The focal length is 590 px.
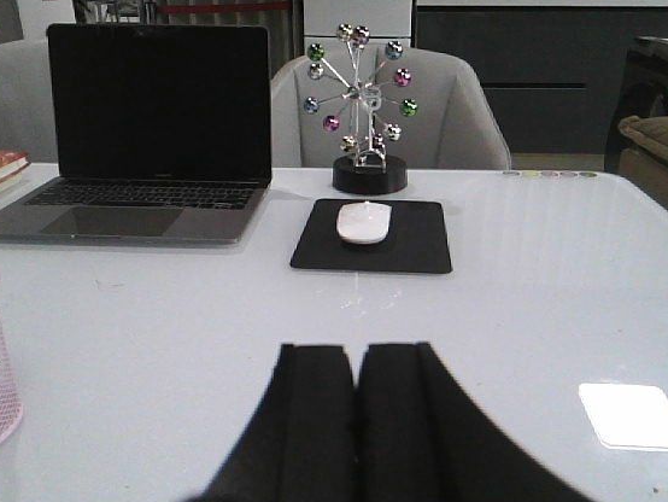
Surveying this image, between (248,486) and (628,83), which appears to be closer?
(248,486)

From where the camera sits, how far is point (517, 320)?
19.58 inches

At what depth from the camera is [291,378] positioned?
105mm

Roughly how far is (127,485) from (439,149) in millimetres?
797

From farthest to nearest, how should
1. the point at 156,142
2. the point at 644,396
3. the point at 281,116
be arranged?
the point at 281,116, the point at 156,142, the point at 644,396

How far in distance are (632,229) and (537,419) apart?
37.4 centimetres

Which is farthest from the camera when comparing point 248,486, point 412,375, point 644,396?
point 644,396

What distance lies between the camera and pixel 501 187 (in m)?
0.806

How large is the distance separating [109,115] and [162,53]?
0.371 ft

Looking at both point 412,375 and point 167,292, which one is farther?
point 167,292

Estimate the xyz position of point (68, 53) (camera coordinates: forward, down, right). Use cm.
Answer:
(79.1, -26.2, -35.2)

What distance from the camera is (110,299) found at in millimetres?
539

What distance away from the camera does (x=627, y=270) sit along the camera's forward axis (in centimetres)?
57.7

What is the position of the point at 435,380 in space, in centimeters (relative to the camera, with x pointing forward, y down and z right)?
(10.4, 2.2, 1.8)

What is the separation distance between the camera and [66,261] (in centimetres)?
61.2

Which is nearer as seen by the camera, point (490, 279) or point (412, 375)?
point (412, 375)

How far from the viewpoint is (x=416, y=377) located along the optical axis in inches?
4.20

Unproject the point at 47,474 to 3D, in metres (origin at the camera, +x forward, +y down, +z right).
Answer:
(0.356, 0.129, -0.166)

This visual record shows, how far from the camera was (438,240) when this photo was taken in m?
0.645

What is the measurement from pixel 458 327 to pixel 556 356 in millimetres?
78

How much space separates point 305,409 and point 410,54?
1.016 metres

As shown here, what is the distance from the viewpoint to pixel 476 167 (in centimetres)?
93.4

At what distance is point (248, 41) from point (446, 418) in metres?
0.749
